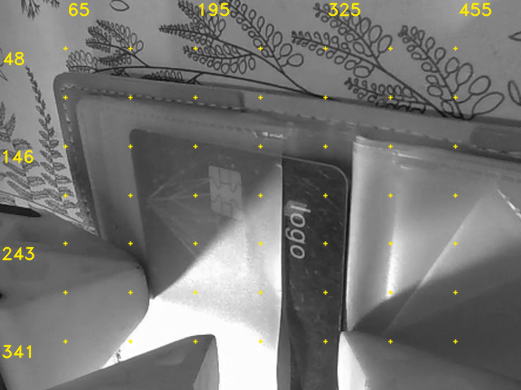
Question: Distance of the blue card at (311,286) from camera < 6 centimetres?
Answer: No

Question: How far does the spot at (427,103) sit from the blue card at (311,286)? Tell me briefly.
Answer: About 4.4 centimetres, straight-line.

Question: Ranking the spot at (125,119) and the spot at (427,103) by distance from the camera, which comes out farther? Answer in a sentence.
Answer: The spot at (125,119) is the more distant one.

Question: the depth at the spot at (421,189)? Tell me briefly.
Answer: Close to 7.7 centimetres.

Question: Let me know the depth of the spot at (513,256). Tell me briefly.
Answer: About 7.3 centimetres.

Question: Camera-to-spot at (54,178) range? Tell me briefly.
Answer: Somewhere near 15.0 centimetres.

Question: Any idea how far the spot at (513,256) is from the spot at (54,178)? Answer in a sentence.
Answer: That's roughly 13.3 centimetres.

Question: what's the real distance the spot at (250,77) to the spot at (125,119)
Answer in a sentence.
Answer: I get 3.6 centimetres.

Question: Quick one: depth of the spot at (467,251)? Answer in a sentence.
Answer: I'd estimate 7.7 centimetres.

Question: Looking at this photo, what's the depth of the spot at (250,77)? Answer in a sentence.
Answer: I'd estimate 9.2 centimetres.

